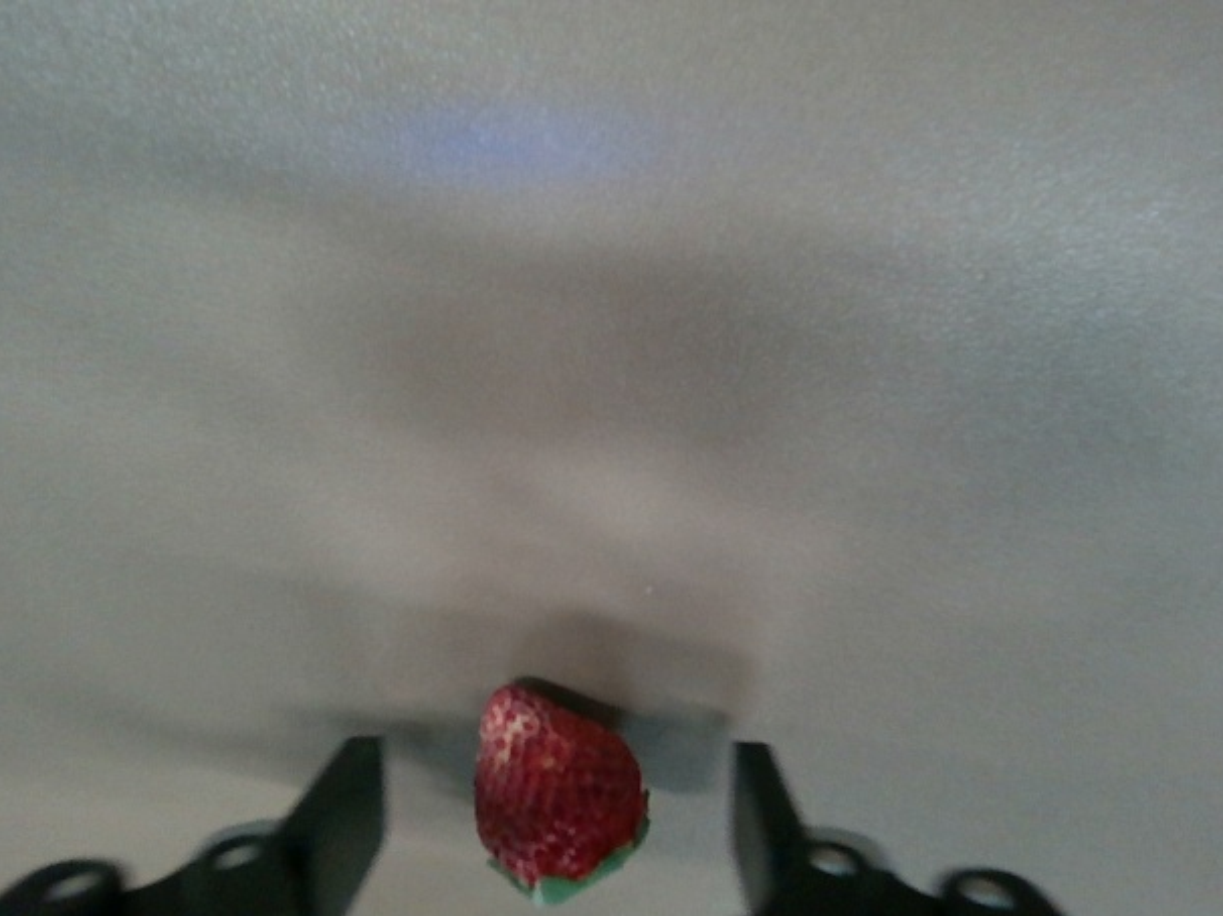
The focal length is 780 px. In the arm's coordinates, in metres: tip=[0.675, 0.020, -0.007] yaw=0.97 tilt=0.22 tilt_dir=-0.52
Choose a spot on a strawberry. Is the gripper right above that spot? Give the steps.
Strawberry: at (562, 795)
Spot straight below the gripper: (563, 771)
Offset right in the picture: about 0.001 m
Offset up in the picture: about 0.015 m, after correcting for the viewing angle (in raw pixels, the point is below the landing spot)
Picture right, in the arm's axes = (cos(yaw), sin(yaw)) = (cos(0.97), sin(0.97)) = (0.565, 0.825)
Picture up, in the arm's axes = (-sin(yaw), cos(yaw)) = (-0.825, 0.565)
Move = offset right * picture right + offset up * picture up = 0.001 * (0.565, 0.825) + 0.015 * (-0.825, 0.565) = (-0.012, 0.009) m
Goal = tip + move = (0.675, 0.020) + (-0.012, 0.009) = (0.663, 0.029) m
Length of the move = sqrt((-0.012)^2 + 0.009^2) = 0.015 m
Lined up (within 0.02 m)? 0.015 < 0.02, so yes
